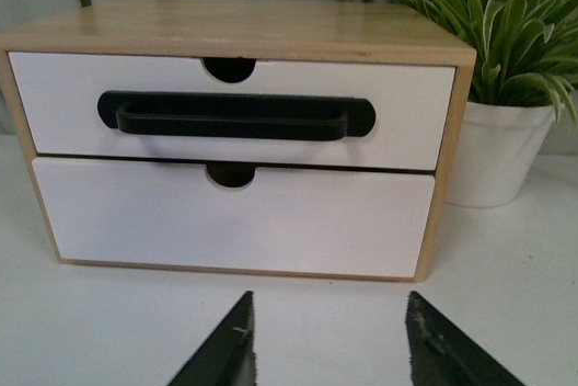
Need depth of the drawer at (401,111) from the camera. (in centimetres) Answer in a sentence.
Answer:
The z-distance from the camera to the drawer at (401,111) is 31.3 centimeters.
What distance is there between the drawer at (401,111) and the long black handle at (231,115)? (in centimetres) Answer in a sentence.
Answer:
Measured point to point, the drawer at (401,111) and the long black handle at (231,115) are 12.1 centimeters apart.
I need the length of the long black handle at (231,115). (in centimetres) Answer in a sentence.
Answer:
The real-world length of the long black handle at (231,115) comes to approximately 20.3 centimeters.
camera to the long black handle at (231,115) distance pls
(in centimetres) Answer in a sentence.
Answer:
From the viewpoint of this photo, the long black handle at (231,115) is 29.7 centimeters away.
